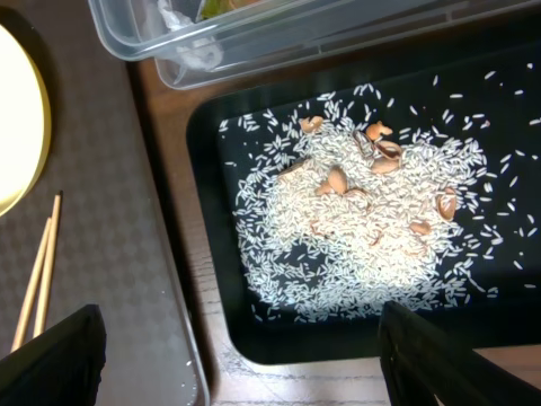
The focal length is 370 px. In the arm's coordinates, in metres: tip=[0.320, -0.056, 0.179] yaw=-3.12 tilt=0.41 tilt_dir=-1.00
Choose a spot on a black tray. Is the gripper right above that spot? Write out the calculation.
Black tray: at (539, 315)
Where the gripper would land: (290, 228)
Error right in the image ~ 0.163 m
Error up in the image ~ -0.051 m
Image right, in the arm's axes = (cos(yaw), sin(yaw)) = (cos(-3.12), sin(-3.12)) = (-1.000, -0.022)
Image up, in the arm's axes = (-sin(yaw), cos(yaw)) = (0.022, -1.000)
Move = error right * image right + error up * image up = 0.163 * (-1.000, -0.022) + (-0.051) * (0.022, -1.000) = (-0.164, 0.047) m
Target = tip + move = (0.320, -0.056) + (-0.164, 0.047) = (0.156, -0.009) m
Length of the move = sqrt((-0.164)**2 + 0.047**2) = 0.171 m
Lined up (within 0.02 m)? 0.171 >= 0.02, so no
